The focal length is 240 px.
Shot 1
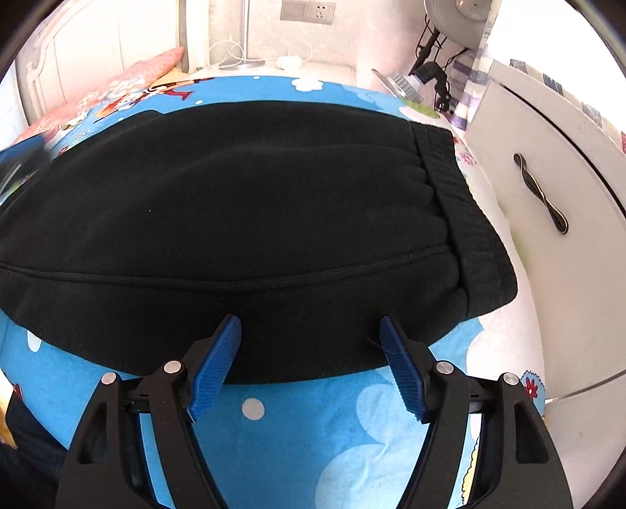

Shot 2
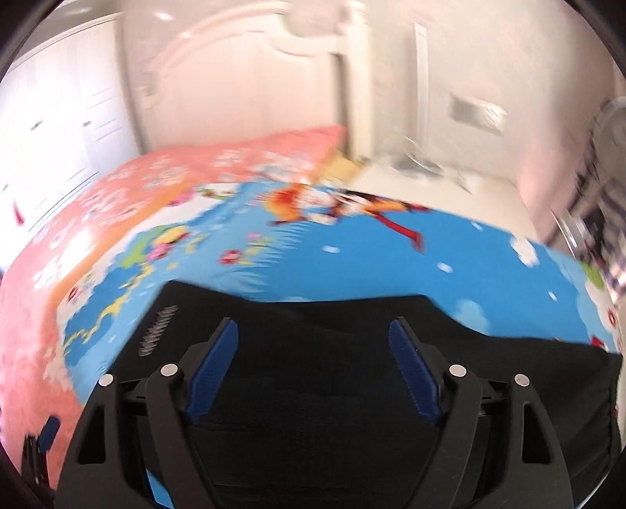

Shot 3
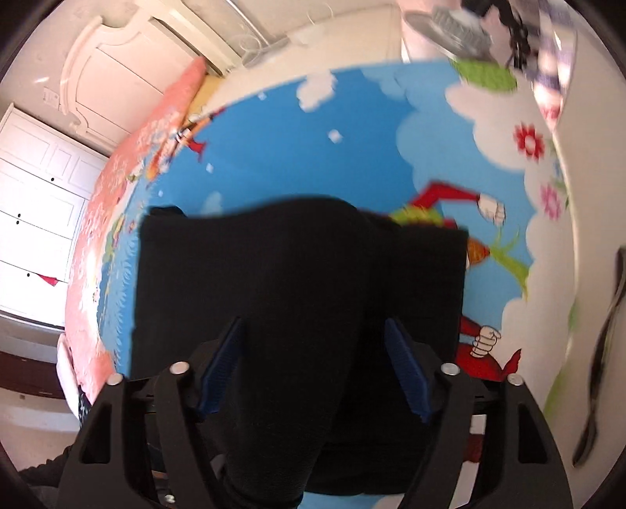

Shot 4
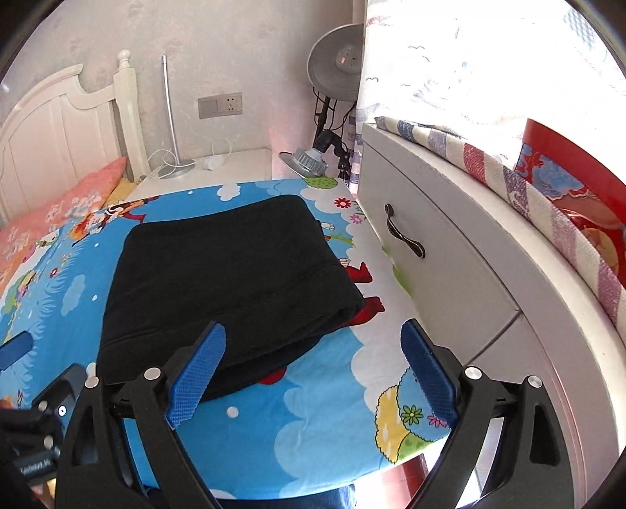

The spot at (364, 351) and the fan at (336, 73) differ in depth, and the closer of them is the spot at (364, 351).
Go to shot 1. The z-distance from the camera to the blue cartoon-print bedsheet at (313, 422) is 0.11 m.
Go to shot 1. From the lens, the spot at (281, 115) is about 0.17 m away.
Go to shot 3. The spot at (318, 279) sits 0.12 m from the camera.
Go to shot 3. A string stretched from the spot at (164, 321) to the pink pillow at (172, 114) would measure 0.66 m.
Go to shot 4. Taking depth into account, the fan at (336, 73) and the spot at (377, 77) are 0.29 m apart.
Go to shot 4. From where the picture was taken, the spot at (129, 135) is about 0.63 m away.
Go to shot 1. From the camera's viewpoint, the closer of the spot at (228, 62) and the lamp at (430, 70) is the lamp at (430, 70).
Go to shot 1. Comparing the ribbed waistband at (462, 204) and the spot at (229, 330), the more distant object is the ribbed waistband at (462, 204).
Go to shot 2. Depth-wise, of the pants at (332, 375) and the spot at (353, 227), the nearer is the pants at (332, 375).
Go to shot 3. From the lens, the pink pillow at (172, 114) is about 0.53 m away.
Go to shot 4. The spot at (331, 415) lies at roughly 0.20 m from the camera.
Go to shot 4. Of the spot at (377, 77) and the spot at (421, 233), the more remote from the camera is the spot at (377, 77).
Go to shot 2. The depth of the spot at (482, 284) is 0.27 m.
